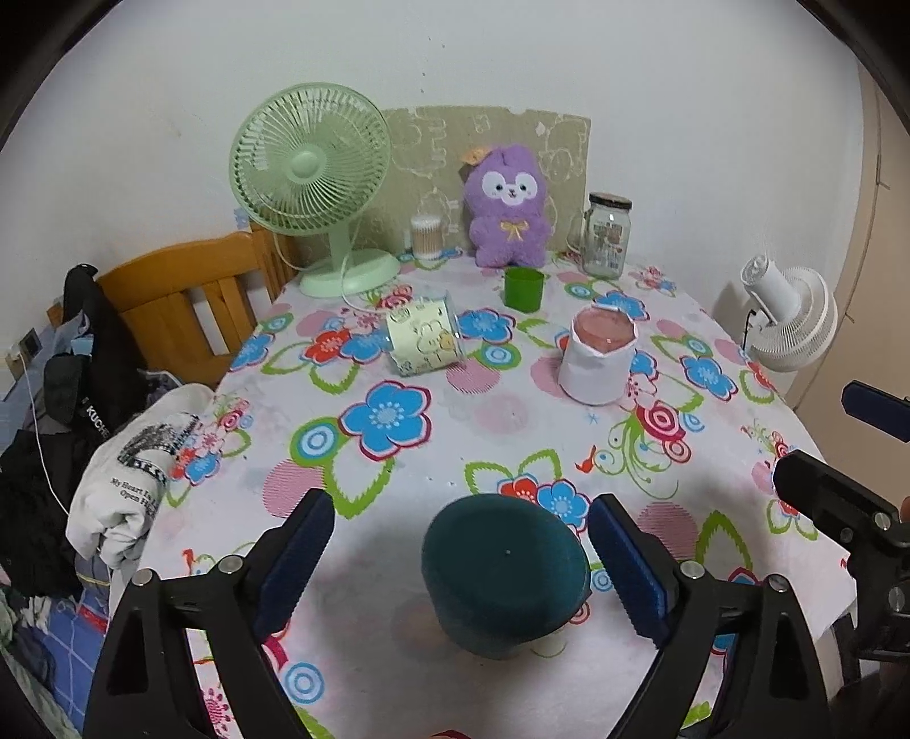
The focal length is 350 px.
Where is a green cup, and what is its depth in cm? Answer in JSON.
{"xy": [525, 289], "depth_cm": 42.0}
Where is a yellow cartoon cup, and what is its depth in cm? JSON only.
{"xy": [424, 338], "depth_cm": 31.5}
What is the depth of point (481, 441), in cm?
28.6
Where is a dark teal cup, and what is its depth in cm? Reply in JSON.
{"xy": [505, 572], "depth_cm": 10.4}
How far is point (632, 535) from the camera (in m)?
0.08
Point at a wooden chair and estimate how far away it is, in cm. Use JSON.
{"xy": [188, 301], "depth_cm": 60.3}
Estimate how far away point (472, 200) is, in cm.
51.5
